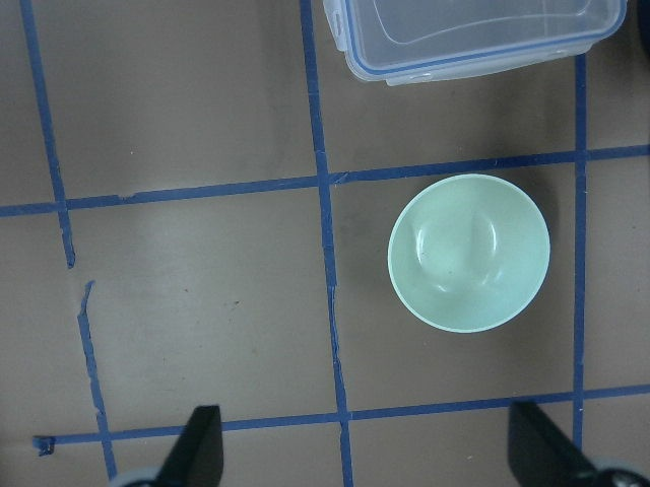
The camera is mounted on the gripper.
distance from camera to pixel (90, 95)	16.7 inches
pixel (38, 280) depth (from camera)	17.9 inches
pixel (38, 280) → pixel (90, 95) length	7.3 inches
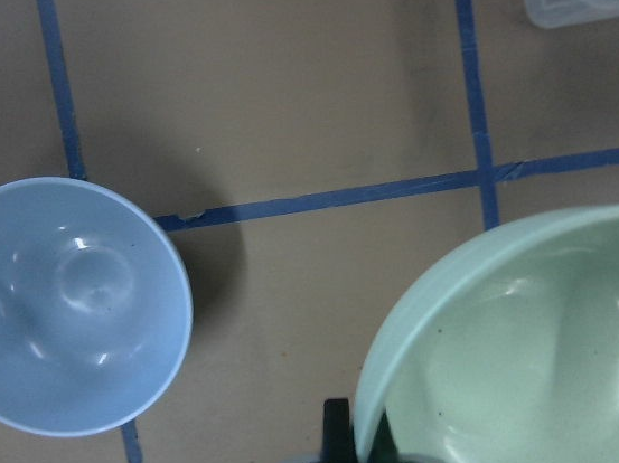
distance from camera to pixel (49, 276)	12.5 inches
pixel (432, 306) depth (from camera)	5.7 inches
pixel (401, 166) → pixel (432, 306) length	7.4 inches
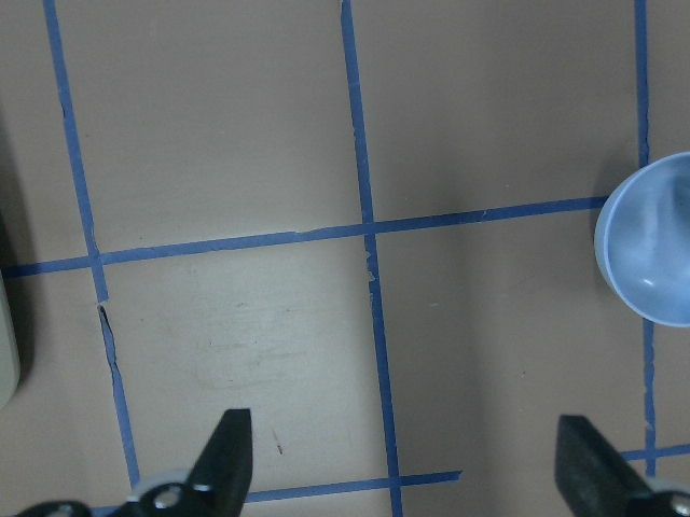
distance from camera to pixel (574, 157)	16.9 inches
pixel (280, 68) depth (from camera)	16.5 inches
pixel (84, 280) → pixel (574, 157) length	17.4 inches
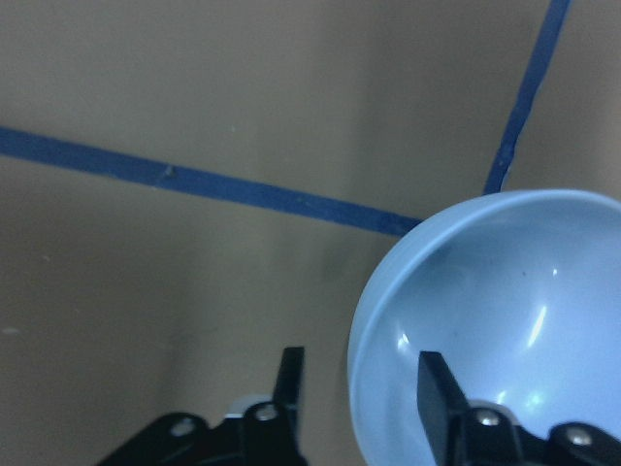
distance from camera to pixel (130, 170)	7.0 inches
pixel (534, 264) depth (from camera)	8.0 inches
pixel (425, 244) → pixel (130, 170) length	4.6 inches
